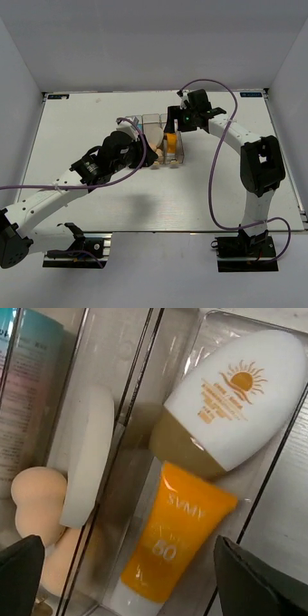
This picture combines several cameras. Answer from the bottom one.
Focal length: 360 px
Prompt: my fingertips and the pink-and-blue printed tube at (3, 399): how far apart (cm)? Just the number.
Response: 14.1

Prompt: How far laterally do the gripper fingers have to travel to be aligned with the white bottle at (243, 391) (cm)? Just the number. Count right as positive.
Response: 6.0

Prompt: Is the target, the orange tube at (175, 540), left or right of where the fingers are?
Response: right

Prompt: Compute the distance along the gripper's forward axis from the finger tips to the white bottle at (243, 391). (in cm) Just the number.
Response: 8.7

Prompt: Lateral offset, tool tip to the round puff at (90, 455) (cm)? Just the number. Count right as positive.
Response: -2.0

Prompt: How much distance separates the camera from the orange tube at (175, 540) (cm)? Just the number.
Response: 21.0

